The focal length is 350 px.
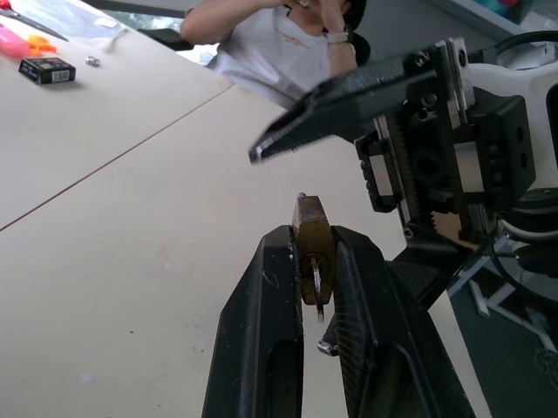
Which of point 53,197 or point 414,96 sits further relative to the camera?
point 53,197

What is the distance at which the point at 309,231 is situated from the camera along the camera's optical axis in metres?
0.09

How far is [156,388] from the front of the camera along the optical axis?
18.4 centimetres

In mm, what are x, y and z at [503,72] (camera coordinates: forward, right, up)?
(125, 82, 51)

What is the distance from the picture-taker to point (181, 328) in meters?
0.22

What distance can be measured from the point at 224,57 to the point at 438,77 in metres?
1.03

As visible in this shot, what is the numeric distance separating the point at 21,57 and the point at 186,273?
315 millimetres

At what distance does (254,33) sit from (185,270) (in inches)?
37.66

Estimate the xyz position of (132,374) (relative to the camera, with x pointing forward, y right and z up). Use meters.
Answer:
(0.184, -0.079, -0.088)

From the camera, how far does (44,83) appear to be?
0.35 metres

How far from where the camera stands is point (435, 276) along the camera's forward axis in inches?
5.28

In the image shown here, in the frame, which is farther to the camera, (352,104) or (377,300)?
(352,104)

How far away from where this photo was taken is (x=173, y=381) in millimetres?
190

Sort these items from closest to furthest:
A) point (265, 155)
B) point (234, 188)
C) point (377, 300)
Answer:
point (377, 300)
point (265, 155)
point (234, 188)

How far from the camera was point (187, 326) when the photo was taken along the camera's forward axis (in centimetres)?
22.0

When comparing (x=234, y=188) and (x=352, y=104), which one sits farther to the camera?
(x=234, y=188)

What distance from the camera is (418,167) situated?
0.14 meters

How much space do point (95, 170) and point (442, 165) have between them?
10.50 inches

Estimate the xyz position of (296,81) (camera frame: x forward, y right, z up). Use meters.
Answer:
(1.033, 0.053, 0.389)

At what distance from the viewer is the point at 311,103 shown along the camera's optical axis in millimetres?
97

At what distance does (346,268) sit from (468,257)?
0.08m

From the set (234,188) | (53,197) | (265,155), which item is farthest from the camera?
(234,188)

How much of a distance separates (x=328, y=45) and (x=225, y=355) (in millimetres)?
1058
